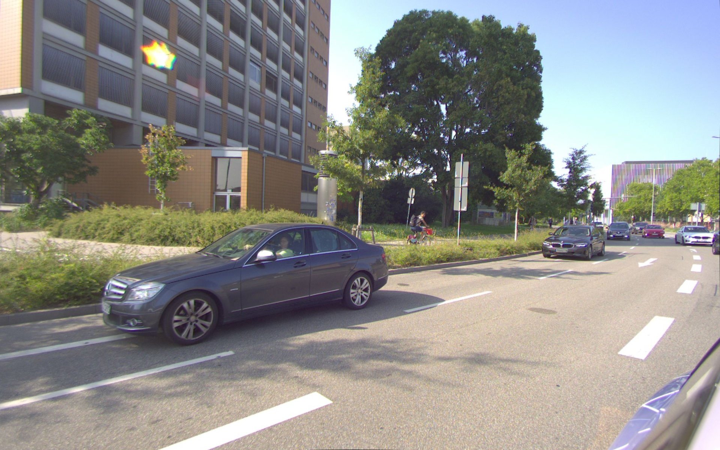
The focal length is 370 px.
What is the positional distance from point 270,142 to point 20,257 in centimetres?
4217

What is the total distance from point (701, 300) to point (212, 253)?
908 cm

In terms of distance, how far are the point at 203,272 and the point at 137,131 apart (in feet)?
95.7

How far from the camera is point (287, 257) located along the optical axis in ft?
17.7

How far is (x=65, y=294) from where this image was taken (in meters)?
5.85

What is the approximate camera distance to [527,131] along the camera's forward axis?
28318mm

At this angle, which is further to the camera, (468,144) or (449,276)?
(468,144)

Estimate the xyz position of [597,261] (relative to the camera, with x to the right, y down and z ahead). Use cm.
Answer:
(960, 155, 1473)

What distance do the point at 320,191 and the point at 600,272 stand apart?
11.5 metres

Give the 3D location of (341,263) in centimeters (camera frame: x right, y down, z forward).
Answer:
(-21, 67, 600)

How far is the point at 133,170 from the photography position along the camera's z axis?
80.0 ft

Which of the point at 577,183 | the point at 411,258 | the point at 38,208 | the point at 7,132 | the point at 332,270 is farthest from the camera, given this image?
the point at 577,183

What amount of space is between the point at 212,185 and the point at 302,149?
3175 centimetres

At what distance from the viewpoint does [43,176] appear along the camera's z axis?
21.3m

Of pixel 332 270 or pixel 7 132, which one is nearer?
pixel 332 270

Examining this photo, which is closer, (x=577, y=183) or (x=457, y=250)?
(x=457, y=250)

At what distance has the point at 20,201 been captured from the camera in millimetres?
23211

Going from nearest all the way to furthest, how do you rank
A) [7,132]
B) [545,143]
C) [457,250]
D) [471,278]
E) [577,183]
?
1. [471,278]
2. [457,250]
3. [7,132]
4. [577,183]
5. [545,143]

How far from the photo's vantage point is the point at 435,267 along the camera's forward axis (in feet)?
39.0

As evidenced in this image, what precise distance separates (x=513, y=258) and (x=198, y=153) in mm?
18896

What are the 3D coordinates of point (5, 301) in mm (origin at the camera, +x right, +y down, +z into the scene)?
(-4985, 1110, 5312)

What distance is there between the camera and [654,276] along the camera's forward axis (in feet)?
35.1

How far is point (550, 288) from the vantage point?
8529 mm
